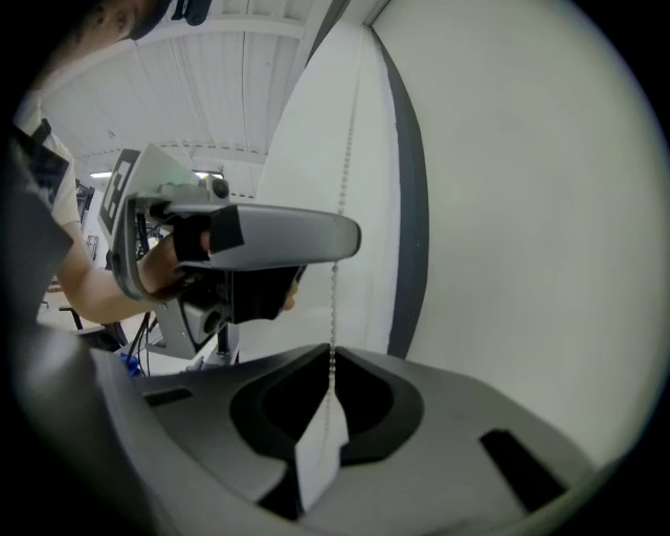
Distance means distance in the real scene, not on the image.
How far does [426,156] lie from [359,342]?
0.363 m

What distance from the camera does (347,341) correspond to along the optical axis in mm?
215

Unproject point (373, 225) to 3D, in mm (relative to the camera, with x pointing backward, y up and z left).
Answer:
(-234, 62, -58)

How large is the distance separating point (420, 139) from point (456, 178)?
0.140 m

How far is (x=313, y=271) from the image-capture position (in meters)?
0.194

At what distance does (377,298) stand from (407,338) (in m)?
0.082

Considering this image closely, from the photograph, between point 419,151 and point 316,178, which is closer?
point 316,178

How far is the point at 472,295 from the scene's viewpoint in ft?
0.551

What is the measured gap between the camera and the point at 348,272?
0.215 m

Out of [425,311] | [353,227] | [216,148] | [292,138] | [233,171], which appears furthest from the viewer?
[233,171]

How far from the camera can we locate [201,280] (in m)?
0.097

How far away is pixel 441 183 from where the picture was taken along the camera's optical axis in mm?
222

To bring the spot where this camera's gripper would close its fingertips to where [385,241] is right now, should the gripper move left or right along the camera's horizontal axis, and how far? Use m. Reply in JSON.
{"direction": "right", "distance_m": 0.088}

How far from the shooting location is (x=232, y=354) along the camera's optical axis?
20.83 inches

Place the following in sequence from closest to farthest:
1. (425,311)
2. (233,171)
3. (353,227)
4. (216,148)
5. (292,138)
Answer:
(353,227), (292,138), (425,311), (216,148), (233,171)

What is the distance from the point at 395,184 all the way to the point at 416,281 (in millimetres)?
175

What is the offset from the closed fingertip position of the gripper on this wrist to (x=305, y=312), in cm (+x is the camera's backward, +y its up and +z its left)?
(-8.3, -0.5, 3.1)

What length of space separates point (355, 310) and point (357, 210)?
0.477ft

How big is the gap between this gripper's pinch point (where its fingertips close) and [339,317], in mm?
105

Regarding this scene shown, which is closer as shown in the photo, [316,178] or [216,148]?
[316,178]

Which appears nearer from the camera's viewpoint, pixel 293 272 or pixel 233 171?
pixel 293 272

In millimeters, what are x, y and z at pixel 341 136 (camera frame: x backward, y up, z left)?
(-213, 210, -11)

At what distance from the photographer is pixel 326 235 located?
7.6 cm

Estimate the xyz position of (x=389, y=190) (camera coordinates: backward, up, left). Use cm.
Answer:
(-25.2, 13.3, -9.6)

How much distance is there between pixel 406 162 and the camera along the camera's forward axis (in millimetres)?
248

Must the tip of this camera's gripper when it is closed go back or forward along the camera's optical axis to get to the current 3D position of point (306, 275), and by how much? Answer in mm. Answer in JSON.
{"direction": "forward", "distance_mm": 84}

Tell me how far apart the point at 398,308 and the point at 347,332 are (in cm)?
9.4
